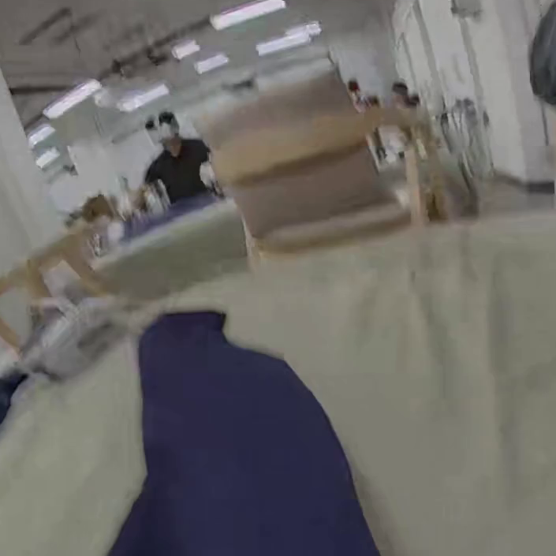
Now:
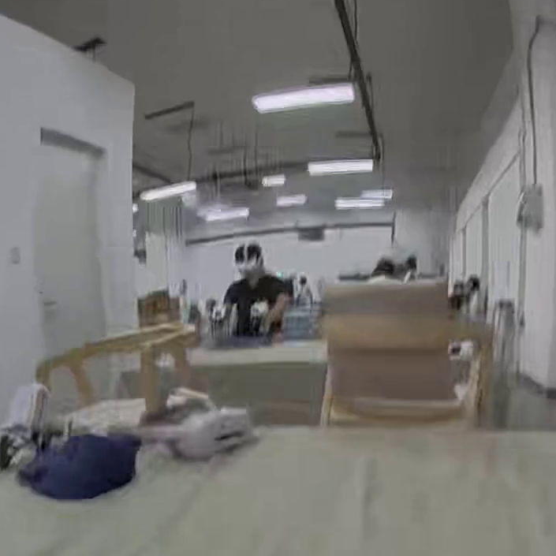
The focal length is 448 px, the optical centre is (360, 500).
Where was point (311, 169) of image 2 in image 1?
[216, 24]
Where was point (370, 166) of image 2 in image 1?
[281, 3]
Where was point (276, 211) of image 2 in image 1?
[200, 79]
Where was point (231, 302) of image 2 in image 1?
[153, 180]
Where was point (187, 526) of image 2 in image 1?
[20, 481]
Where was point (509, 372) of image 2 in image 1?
[482, 175]
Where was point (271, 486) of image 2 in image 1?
[123, 385]
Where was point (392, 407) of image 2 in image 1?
[322, 231]
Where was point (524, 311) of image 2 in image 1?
[484, 105]
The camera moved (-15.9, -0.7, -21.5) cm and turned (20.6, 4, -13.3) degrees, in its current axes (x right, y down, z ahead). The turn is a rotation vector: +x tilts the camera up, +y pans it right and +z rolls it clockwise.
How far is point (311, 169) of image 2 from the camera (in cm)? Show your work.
Match in image 1: (216, 24)
Lens distortion: too large to triangulate
Estimated depth ≈ 635.9 cm
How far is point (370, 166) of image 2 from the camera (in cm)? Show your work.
Match in image 1: (281, 3)
Lens distortion: too large to triangulate
Estimated depth ≈ 628.2 cm
